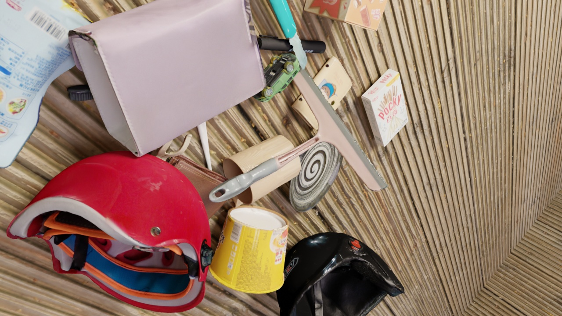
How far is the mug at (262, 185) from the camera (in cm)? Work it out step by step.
Edges: (225, 177), (292, 143)
True span ~ 12.7 cm
Span in pixels = sqrt((292 - 225)**2 + (177 - 143)**2) = 75 px
Focal length ~ 400 px
Distance from the camera = focal length * true span / span in pixels = 400 * 12.7 / 75 = 67.7 cm
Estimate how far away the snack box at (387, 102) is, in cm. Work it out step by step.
Edges: (390, 69), (383, 146)
True span ~ 16.2 cm
Span in pixels = sqrt((390 - 383)**2 + (146 - 69)**2) = 77 px
Distance from the camera = focal length * true span / span in pixels = 400 * 16.2 / 77 = 84.2 cm
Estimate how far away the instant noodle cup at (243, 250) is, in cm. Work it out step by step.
Edges: (248, 205), (248, 293)
True span ~ 15.4 cm
Span in pixels = 293 - 205 = 88 px
Distance from the camera = focal length * true span / span in pixels = 400 * 15.4 / 88 = 70.0 cm
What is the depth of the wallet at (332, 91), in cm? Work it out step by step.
Edges: (344, 69), (303, 120)
True span ~ 11.8 cm
Span in pixels = sqrt((344 - 303)**2 + (120 - 69)**2) = 65 px
Distance from the camera = focal length * true span / span in pixels = 400 * 11.8 / 65 = 72.6 cm
